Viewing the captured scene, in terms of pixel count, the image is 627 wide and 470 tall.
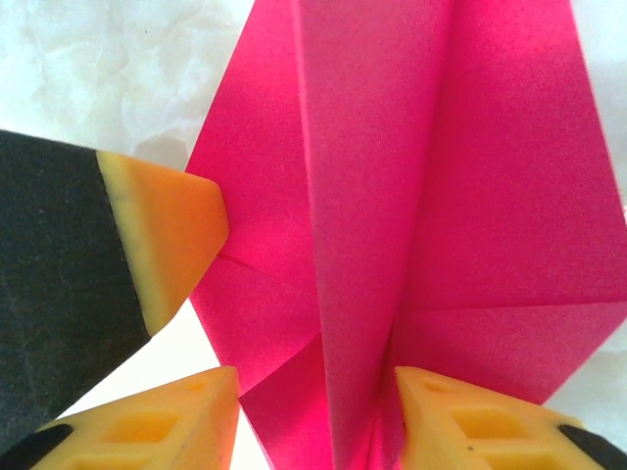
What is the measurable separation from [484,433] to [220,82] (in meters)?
0.116

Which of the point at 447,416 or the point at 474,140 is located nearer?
the point at 447,416

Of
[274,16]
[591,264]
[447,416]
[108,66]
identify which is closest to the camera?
[447,416]

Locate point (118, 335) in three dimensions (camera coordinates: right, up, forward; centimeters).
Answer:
(-3.1, -1.5, 6.1)

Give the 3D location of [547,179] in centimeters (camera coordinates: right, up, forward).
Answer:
(5.4, 1.4, 8.8)

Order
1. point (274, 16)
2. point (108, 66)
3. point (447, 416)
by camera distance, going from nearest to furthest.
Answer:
1. point (447, 416)
2. point (274, 16)
3. point (108, 66)

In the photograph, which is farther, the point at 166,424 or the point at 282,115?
the point at 282,115

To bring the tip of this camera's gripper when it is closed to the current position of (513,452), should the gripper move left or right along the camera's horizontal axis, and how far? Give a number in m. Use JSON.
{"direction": "right", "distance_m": 0.029}

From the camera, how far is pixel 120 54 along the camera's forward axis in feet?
0.445

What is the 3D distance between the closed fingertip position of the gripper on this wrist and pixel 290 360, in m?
0.022

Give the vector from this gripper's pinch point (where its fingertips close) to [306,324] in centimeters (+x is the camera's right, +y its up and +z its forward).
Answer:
(-0.3, 1.0, 2.3)

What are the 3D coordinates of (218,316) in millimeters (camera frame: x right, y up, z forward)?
(-32, -26, 130)

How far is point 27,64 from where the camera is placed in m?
0.155

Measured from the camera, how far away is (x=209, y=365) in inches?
5.33

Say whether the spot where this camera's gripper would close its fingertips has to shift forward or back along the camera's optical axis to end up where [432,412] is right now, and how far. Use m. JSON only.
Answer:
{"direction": "back", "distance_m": 0.026}

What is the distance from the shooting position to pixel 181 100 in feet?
0.419

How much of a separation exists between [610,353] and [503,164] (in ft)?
0.166

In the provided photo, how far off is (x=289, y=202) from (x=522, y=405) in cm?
7.6

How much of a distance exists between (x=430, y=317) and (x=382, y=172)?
45 mm

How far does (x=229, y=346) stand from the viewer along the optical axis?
0.130 m

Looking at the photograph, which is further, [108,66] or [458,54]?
[108,66]

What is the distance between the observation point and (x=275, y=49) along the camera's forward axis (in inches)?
4.39

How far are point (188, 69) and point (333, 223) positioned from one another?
9.0cm

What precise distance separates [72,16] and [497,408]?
0.602 feet

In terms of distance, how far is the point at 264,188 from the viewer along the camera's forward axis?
117 millimetres

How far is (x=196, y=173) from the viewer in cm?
12.5

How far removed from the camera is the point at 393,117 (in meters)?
0.075
